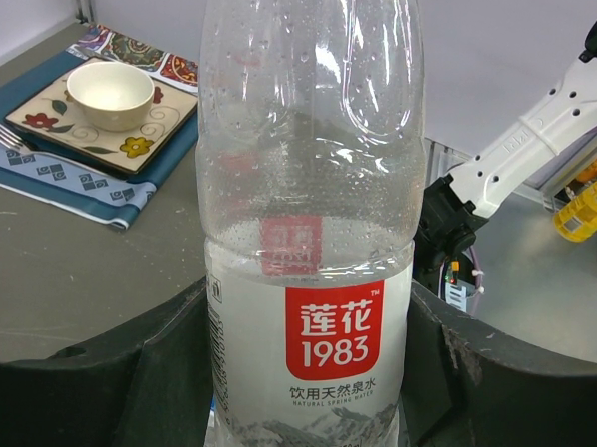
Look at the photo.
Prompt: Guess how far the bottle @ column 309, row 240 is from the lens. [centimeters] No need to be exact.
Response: It's about 9 centimeters away.

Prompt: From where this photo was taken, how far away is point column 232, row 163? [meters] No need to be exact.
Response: Estimated at 0.09 meters.

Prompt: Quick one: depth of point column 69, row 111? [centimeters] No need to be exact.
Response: Looks like 61 centimeters.

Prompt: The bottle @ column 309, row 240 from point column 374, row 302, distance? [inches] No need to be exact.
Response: Roughly 1 inch in a straight line.

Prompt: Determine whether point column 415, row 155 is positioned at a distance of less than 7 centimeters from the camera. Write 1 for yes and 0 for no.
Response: 0

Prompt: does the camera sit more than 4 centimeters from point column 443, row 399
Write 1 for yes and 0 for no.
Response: 1

